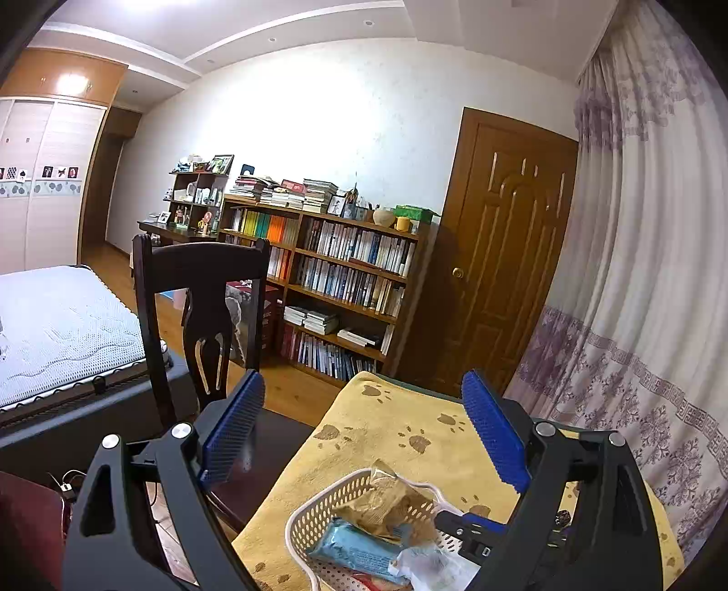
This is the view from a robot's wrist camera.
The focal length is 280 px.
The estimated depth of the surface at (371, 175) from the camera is 1.8 m.
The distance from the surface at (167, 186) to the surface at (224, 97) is 1.3 m.
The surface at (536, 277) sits 1.5 m from the camera.
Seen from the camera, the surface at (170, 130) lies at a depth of 2.6 m.
